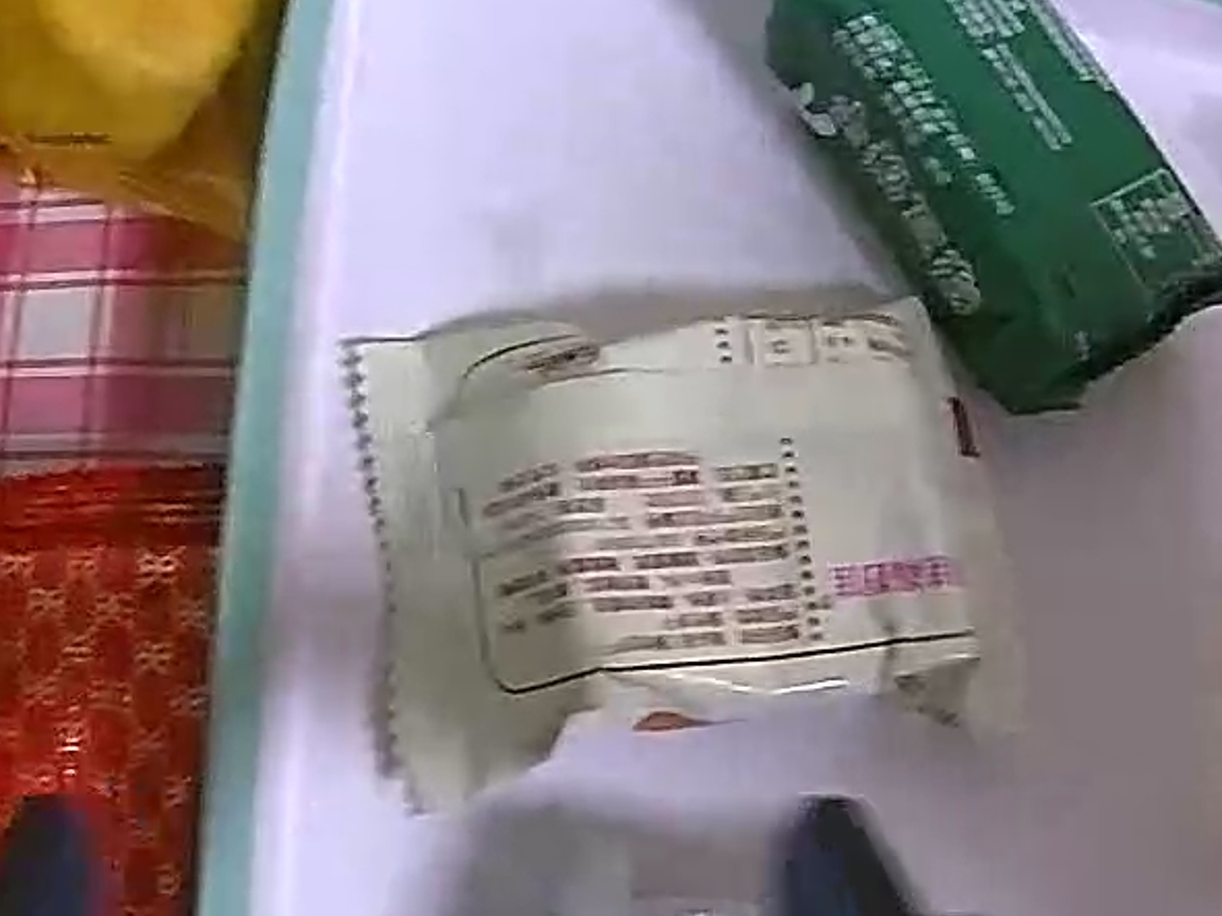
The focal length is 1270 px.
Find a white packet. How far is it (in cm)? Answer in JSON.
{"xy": [726, 515], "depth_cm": 15.8}
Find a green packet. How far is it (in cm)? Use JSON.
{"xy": [979, 133], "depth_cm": 17.0}
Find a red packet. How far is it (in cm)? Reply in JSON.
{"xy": [38, 619], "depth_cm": 15.9}
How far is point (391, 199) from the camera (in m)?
0.189
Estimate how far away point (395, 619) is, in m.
0.169
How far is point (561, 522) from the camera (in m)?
0.157
